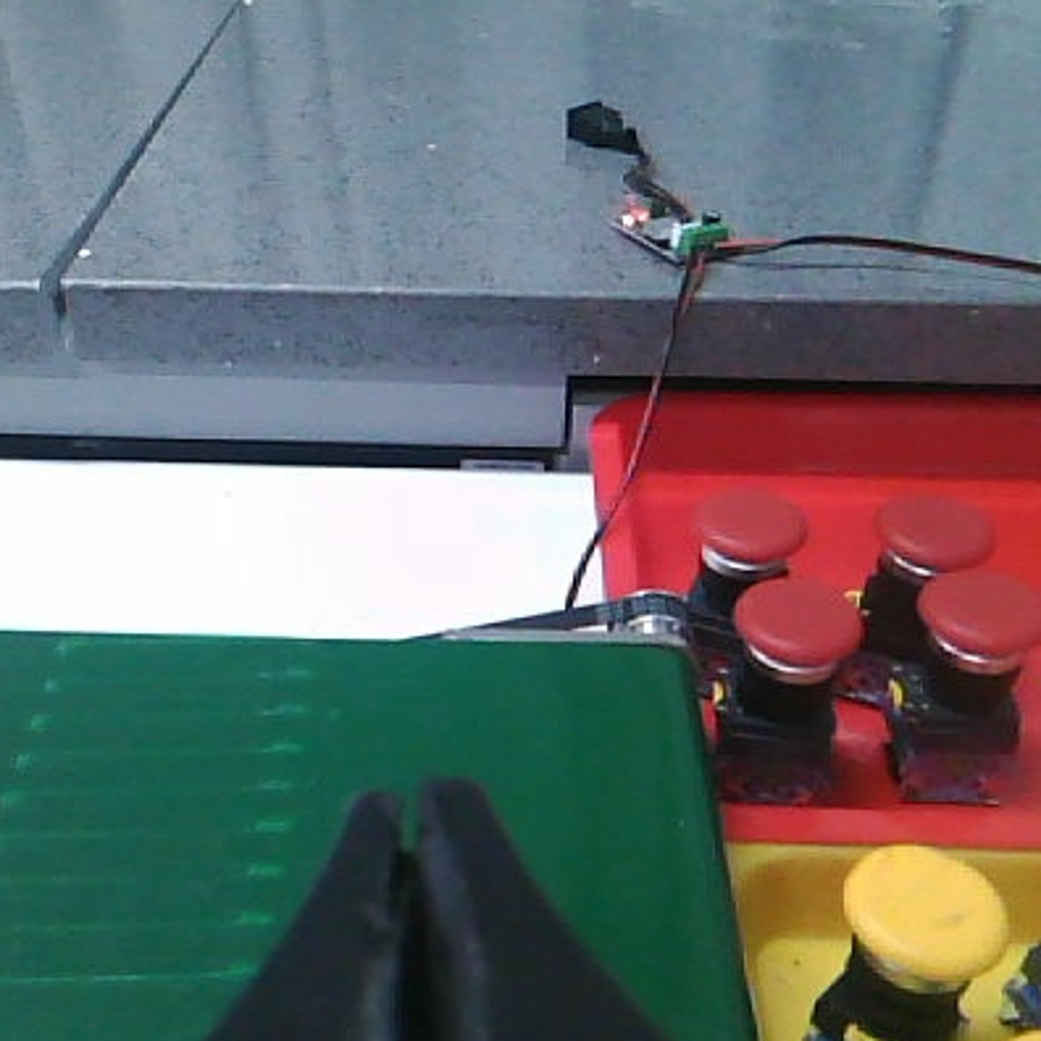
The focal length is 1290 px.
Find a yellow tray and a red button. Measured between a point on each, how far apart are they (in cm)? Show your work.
Yellow tray: pixel (787, 881), depth ~ 38.8 cm
Red button: pixel (931, 532), depth ~ 42.8 cm
Offset across the image ~ 12.0 cm
Depth offset = 42.8 - 38.8 = 4.0 cm
Straight-line distance = sqrt(offset across the image**2 + depth offset**2) = sqrt(12.0**2 + 4.0**2) = 12.6 cm
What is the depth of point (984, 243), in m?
0.567
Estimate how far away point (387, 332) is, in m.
0.548
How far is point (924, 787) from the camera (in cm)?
42.9
